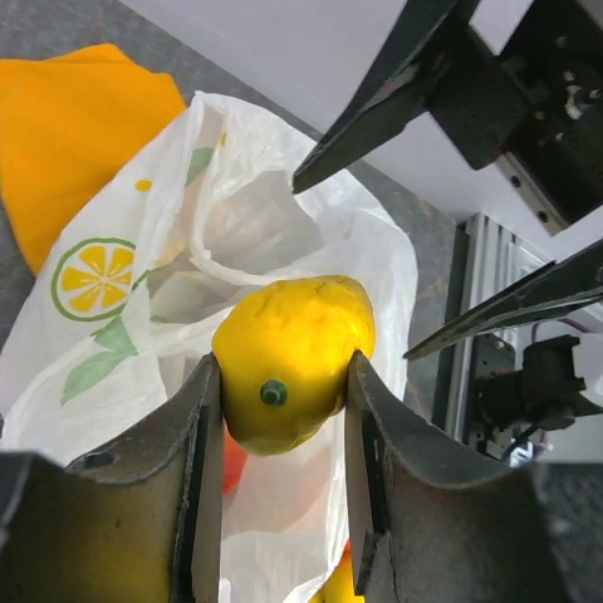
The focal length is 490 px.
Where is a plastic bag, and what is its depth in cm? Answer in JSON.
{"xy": [200, 222], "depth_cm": 36.2}
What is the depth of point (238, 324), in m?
0.134
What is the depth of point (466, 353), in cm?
63.9
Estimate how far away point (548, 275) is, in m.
0.172
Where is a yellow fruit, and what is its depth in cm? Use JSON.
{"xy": [285, 344], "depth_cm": 12.6}
